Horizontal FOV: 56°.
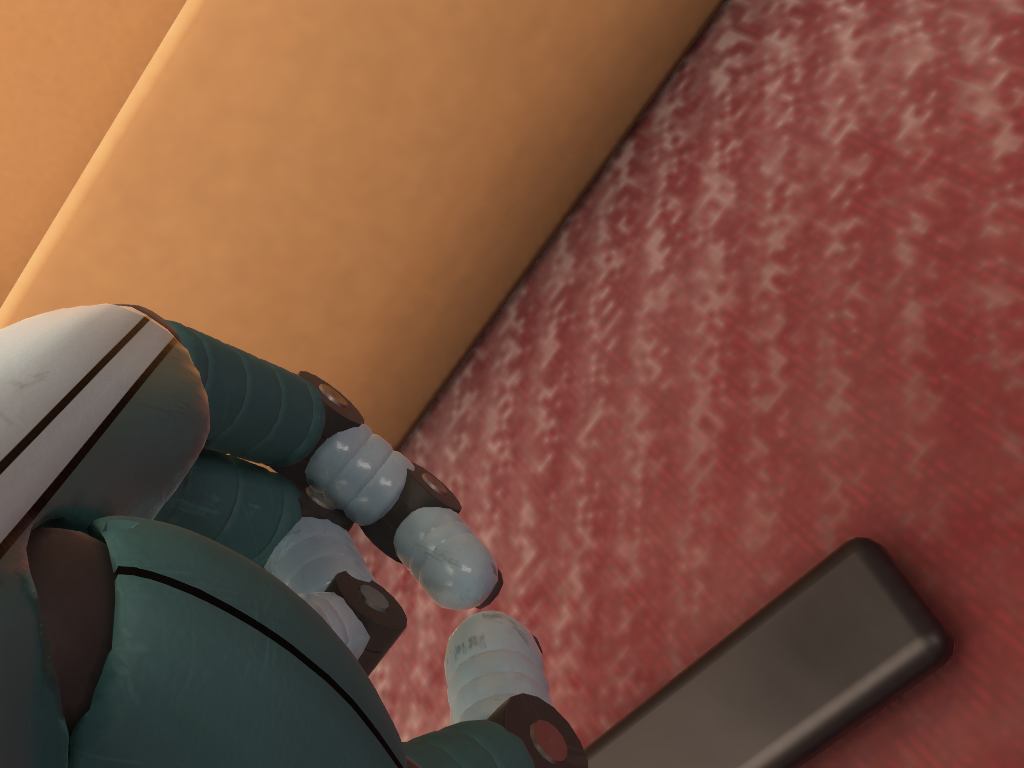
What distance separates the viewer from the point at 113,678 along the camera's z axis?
2.86 inches

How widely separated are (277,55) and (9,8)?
1.188 feet

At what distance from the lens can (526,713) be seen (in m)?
0.120

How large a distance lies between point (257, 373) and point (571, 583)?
145 millimetres

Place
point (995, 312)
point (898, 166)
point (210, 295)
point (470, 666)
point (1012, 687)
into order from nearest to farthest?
1. point (470, 666)
2. point (1012, 687)
3. point (995, 312)
4. point (898, 166)
5. point (210, 295)

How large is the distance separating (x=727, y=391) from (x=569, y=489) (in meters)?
0.053

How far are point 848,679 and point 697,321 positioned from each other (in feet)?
0.339

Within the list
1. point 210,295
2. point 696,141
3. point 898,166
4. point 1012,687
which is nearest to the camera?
point 1012,687

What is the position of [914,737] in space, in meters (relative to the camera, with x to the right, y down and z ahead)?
(0.079, 0.069, 0.188)

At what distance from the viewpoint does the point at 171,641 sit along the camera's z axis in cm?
7.5

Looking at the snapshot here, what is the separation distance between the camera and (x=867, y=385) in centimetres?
21.9

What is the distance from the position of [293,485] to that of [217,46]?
127mm

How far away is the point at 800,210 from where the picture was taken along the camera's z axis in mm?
248

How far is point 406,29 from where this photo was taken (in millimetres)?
246

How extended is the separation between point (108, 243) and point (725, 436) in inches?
6.31

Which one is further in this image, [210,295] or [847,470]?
[210,295]

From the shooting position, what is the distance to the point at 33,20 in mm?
515

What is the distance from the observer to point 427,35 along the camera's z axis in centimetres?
24.9

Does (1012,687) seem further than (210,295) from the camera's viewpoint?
No

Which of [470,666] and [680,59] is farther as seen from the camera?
[680,59]

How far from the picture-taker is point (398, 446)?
0.321 meters

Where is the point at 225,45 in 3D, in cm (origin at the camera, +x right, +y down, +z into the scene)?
(-6.7, -8.0, 22.7)

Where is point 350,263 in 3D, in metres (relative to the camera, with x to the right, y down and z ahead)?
(-0.046, -0.034, 0.274)
